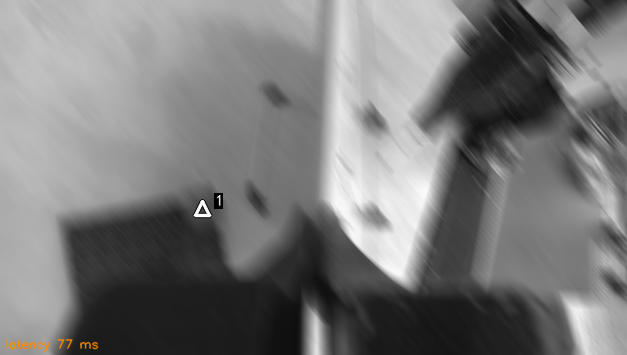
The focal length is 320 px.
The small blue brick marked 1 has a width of 34 millimetres.
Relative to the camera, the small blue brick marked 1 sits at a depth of 300 millimetres.
